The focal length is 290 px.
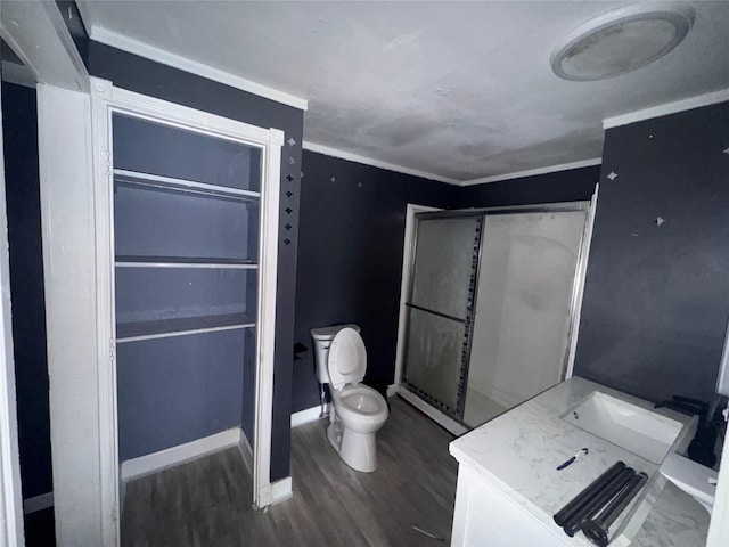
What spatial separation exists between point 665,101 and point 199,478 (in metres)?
3.36

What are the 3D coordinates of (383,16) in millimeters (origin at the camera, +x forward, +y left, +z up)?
(937, -61, 840)

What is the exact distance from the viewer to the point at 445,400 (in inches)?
105

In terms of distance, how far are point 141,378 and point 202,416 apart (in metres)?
0.50

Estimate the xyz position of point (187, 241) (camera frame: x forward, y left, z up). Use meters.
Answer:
(1.82, 1.12, 0.21)

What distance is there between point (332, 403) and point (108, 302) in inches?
76.0

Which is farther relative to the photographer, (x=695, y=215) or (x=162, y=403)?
(x=162, y=403)

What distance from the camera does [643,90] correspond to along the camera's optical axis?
1.26 metres

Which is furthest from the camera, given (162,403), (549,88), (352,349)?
(352,349)

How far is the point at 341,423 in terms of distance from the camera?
237 centimetres

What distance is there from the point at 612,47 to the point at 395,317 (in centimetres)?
245

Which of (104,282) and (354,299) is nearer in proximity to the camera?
(104,282)

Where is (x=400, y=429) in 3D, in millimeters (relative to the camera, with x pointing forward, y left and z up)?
(2537, -318, -1376)

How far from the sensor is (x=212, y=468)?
6.52 ft

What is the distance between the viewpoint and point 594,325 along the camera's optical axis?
1.60 metres

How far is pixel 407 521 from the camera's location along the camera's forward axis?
1689 millimetres

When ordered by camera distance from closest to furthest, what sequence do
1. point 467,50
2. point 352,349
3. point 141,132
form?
point 467,50 < point 141,132 < point 352,349

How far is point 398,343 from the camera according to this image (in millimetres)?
3088

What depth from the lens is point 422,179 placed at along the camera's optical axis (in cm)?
298

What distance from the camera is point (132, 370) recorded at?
178 centimetres

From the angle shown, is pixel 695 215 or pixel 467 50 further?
pixel 695 215

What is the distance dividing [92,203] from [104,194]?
0.05 meters

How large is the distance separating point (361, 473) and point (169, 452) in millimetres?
1335
